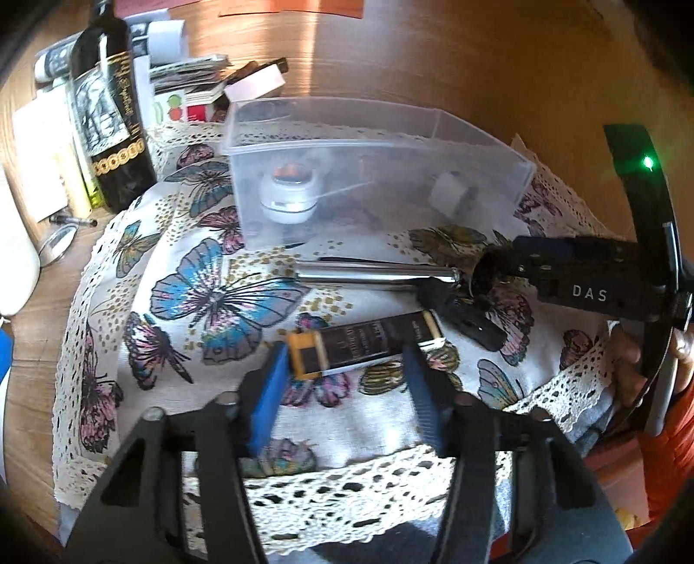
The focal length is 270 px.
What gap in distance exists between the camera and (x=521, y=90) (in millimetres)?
324

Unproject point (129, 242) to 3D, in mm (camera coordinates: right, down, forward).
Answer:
(-174, -31, 159)

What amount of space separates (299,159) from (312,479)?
149mm

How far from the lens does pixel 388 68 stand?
0.32 metres

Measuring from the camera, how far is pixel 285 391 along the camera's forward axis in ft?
0.36

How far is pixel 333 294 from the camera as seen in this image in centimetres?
15.1

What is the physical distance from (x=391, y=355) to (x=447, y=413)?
52mm

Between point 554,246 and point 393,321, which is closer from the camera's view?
point 393,321

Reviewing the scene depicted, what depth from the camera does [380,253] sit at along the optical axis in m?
0.18

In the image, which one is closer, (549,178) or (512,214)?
(512,214)

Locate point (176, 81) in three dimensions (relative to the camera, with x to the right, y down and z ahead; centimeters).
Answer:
(-18.0, -21.0, 17.7)

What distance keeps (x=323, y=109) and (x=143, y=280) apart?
0.774ft

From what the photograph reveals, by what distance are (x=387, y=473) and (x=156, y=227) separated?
0.752 ft

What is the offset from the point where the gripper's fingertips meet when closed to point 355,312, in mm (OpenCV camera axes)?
(4, -17, 14)

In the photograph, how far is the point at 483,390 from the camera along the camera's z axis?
119 mm

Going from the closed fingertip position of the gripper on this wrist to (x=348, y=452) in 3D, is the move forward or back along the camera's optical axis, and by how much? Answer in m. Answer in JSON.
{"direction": "back", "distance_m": 0.037}

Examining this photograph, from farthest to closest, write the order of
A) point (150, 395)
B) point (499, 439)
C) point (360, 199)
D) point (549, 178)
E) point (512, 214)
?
point (549, 178) > point (512, 214) > point (360, 199) > point (150, 395) > point (499, 439)

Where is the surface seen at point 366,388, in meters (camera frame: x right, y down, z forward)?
(0.009, 0.049, 0.116)

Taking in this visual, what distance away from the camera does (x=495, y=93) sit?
14.43 inches

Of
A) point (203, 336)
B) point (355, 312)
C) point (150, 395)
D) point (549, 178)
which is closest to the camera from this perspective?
point (150, 395)

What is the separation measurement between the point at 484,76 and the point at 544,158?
0.19 m

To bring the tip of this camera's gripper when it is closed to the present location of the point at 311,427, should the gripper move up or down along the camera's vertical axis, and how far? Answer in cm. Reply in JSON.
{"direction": "down", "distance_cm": 2.7}

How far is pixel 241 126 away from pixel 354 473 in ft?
1.07

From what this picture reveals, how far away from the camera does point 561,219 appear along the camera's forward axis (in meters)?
0.29

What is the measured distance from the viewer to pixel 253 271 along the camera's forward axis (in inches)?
6.02

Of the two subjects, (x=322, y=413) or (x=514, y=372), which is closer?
(x=322, y=413)

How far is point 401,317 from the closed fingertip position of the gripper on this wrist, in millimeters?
32
